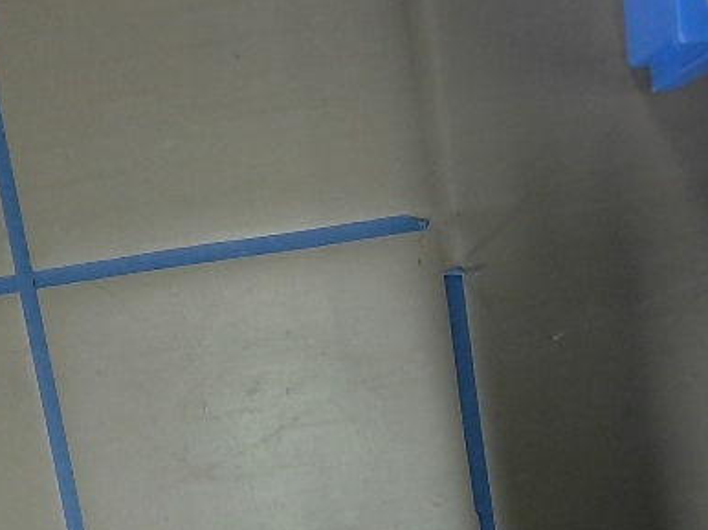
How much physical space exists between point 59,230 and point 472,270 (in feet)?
0.775

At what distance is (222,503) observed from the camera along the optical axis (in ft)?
1.625

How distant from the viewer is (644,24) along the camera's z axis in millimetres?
425

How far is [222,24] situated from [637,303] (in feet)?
0.900

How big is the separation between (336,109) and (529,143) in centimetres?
10.7

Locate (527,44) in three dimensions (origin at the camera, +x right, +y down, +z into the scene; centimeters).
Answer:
(9.3, -11.8, 46.2)

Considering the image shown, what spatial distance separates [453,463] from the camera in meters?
0.478

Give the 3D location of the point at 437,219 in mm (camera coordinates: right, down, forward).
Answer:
(46, -25, 472)

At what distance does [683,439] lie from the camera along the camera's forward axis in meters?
0.463

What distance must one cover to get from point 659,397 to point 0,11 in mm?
425

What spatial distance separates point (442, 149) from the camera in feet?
1.542

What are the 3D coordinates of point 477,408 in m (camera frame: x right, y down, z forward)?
(0.070, 0.081, 0.475)

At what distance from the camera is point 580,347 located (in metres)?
0.467

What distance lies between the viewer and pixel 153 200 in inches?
19.29

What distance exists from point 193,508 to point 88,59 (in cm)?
26.3

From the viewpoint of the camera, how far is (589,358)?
0.467 metres

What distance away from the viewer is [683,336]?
46.0 cm

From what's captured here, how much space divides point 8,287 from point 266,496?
192 mm
